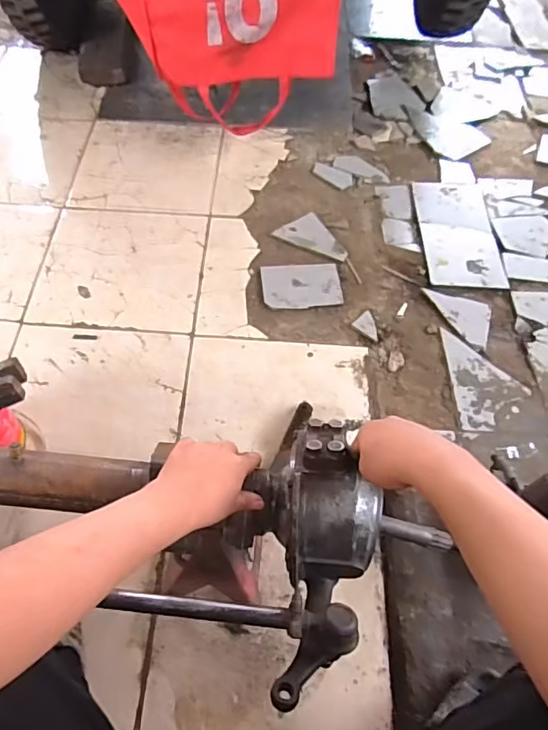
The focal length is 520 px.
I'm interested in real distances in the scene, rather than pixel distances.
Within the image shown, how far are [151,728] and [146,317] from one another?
0.802 m

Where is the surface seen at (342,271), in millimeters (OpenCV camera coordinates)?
(161, -221, 1294)

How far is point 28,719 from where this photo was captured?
1.287 feet

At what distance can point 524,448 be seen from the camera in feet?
3.420

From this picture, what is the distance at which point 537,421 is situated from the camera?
3.590 ft

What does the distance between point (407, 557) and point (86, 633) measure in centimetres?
55.4

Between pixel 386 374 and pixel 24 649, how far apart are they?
3.001 feet

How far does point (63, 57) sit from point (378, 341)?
1.320 m

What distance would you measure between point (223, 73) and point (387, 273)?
0.618 meters

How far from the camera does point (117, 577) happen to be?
0.410m

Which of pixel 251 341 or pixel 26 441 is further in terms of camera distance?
pixel 251 341

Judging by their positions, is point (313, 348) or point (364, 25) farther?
point (364, 25)

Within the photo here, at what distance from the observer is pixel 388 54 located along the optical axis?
5.723ft

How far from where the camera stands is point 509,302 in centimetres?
126.2

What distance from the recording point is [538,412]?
43.56 inches

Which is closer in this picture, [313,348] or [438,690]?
[438,690]

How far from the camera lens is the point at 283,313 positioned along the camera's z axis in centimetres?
122.3

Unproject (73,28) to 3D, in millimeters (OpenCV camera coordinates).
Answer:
(-622, -1029, 1641)

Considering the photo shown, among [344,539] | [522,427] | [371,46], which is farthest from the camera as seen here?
[371,46]

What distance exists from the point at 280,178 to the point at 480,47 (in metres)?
0.865

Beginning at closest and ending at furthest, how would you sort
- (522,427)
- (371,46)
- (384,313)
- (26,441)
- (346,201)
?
(26,441)
(522,427)
(384,313)
(346,201)
(371,46)

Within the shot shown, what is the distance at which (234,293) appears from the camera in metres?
1.233

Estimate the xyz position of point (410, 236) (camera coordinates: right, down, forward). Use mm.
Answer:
(338, -318, 1379)
